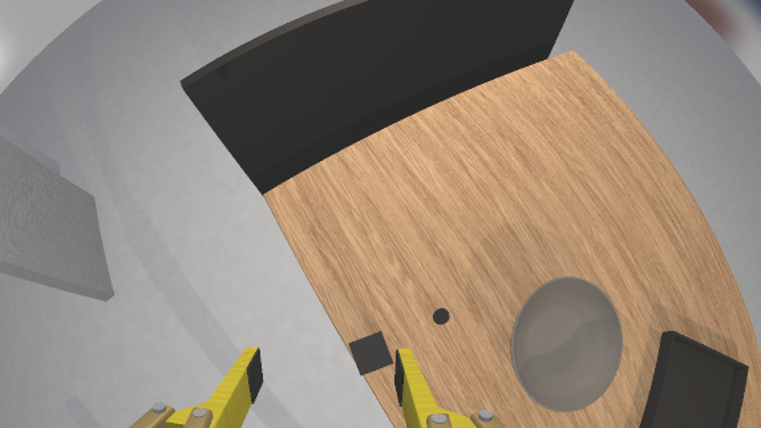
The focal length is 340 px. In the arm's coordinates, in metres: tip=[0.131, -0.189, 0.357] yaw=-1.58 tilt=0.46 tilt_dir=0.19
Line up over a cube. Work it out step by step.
Cube: pixel (371, 352)
Spot straight below the gripper: (364, 355)
Offset right in the image ~ 0.008 m
Offset up in the image ~ 0.003 m
Image right, in the arm's axes = (cos(yaw), sin(yaw)) = (cos(-1.58), sin(-1.58)) = (-0.009, -1.000)
Image up, in the arm's axes = (-sin(yaw), cos(yaw)) = (1.000, -0.009)
Move = offset right * image right + offset up * image up = 0.008 * (-0.009, -1.000) + 0.003 * (1.000, -0.009) = (0.003, -0.008) m
Goal = tip + move = (0.131, -0.189) + (0.003, -0.008) = (0.134, -0.197) m
Length of the move = sqrt(0.003**2 + (-0.008)**2) = 0.009 m
Lined up before moving (within 0.02 m)? 0.009 < 0.02, so yes
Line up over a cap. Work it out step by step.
Cap: pixel (441, 317)
Spot straight below the gripper: (364, 355)
Offset right in the image ~ 0.106 m
Offset up in the image ~ 0.049 m
Image right, in the arm's axes = (cos(yaw), sin(yaw)) = (cos(-1.58), sin(-1.58)) = (-0.009, -1.000)
Image up, in the arm's axes = (-sin(yaw), cos(yaw)) = (1.000, -0.009)
Move = offset right * image right + offset up * image up = 0.106 * (-0.009, -1.000) + 0.049 * (1.000, -0.009) = (0.048, -0.106) m
Goal = tip + move = (0.131, -0.189) + (0.048, -0.106) = (0.179, -0.295) m
Length of the move = sqrt(0.048**2 + (-0.106)**2) = 0.116 m
Lined up before moving (within 0.02 m)? 0.116 >= 0.02, so no
